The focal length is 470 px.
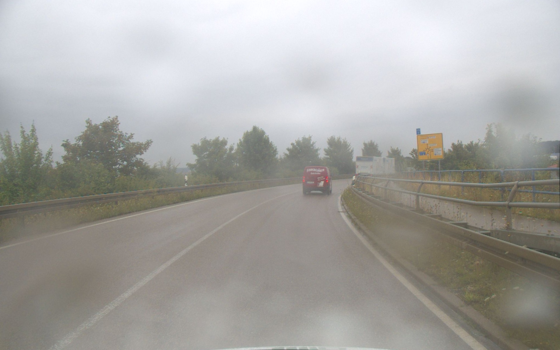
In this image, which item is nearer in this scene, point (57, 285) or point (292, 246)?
point (57, 285)

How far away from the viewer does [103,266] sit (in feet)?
24.9

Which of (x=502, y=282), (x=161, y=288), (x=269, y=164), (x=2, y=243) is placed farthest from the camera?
(x=269, y=164)

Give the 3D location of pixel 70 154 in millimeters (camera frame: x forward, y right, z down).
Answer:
(25186, -11432, -912)

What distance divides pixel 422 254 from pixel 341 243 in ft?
9.01

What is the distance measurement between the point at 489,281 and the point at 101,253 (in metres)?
6.79

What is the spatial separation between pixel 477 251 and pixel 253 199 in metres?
20.4

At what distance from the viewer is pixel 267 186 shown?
46476 millimetres

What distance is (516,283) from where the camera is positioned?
219 inches

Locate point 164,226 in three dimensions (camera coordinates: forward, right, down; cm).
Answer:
(1340, -342, 147)

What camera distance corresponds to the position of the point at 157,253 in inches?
347

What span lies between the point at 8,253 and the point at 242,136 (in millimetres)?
49974

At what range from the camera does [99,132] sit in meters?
25.6

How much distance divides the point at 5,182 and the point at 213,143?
86.7 feet

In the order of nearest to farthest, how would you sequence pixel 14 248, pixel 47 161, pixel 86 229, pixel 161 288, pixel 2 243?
pixel 161 288 → pixel 14 248 → pixel 2 243 → pixel 86 229 → pixel 47 161

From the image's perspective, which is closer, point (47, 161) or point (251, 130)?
point (47, 161)

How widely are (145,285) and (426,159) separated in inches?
2736

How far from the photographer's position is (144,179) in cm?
2957

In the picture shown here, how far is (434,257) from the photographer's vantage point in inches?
302

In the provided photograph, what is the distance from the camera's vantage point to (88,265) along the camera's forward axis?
7728 millimetres

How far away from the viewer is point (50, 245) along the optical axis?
9597 millimetres

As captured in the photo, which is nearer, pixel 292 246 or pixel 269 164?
pixel 292 246

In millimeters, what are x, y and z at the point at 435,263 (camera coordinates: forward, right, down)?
(7101, 2271, 1308)
